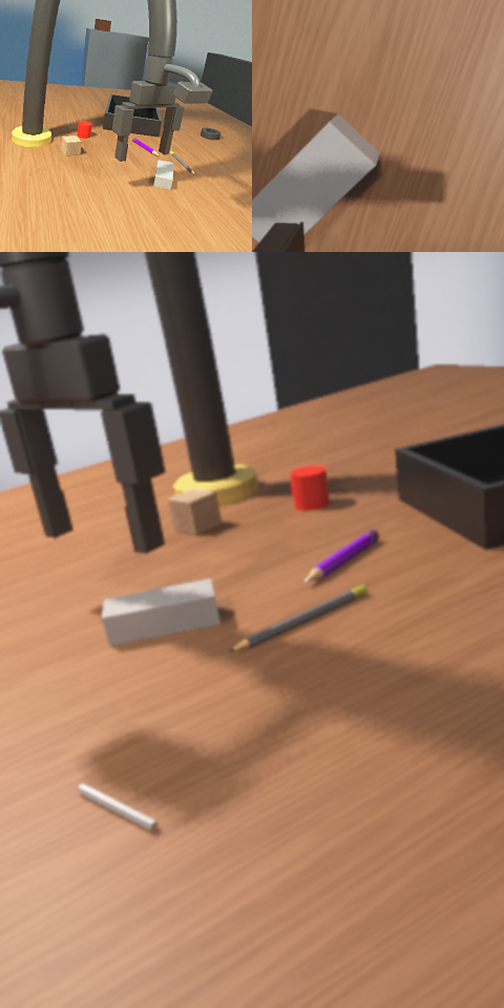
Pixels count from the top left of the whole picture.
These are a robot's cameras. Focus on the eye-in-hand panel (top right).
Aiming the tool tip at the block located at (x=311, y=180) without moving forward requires 5.3 cm to the left and 1.7 cm up.
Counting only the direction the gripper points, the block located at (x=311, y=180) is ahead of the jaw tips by 3.4 cm.
